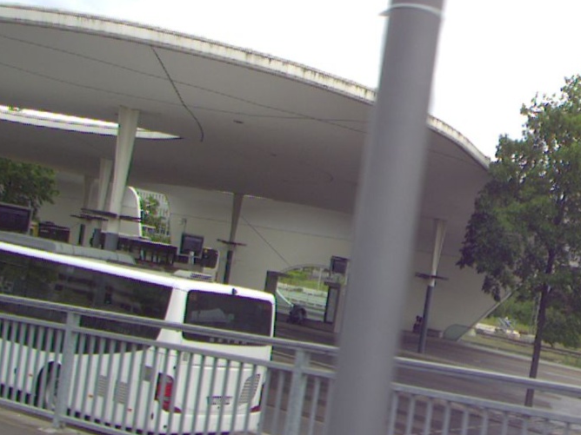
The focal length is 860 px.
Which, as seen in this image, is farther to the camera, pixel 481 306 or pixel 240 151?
pixel 481 306

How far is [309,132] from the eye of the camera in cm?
2237

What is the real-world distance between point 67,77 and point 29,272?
5054mm

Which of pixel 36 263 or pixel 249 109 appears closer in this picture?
pixel 36 263

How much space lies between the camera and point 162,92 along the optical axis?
21253 mm

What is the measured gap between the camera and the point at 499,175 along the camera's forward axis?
25843 mm

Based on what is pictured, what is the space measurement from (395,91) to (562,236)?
2395 cm

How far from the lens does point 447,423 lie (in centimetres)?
480

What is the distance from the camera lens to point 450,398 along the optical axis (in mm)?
4806

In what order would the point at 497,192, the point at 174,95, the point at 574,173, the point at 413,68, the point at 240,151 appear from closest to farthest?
the point at 413,68
the point at 174,95
the point at 574,173
the point at 497,192
the point at 240,151

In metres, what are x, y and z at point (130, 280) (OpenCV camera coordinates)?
(-2.82, 1.17, 16.81)

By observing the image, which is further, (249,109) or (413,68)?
(249,109)

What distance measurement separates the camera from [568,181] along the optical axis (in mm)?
24076

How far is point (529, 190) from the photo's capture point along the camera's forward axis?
2492 cm

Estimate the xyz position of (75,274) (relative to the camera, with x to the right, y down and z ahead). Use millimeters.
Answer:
(-4102, 1151, 18319)

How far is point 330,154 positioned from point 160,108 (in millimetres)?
4877

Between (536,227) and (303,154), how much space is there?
712 centimetres

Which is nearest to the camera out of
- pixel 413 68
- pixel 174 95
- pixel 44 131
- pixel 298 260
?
pixel 413 68

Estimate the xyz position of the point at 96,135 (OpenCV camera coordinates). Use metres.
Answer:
(-7.78, -3.16, 39.54)

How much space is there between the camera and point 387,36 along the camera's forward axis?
211 cm

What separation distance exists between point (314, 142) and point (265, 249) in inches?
1676

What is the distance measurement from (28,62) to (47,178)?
46.6 m

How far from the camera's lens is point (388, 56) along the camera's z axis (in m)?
2.07
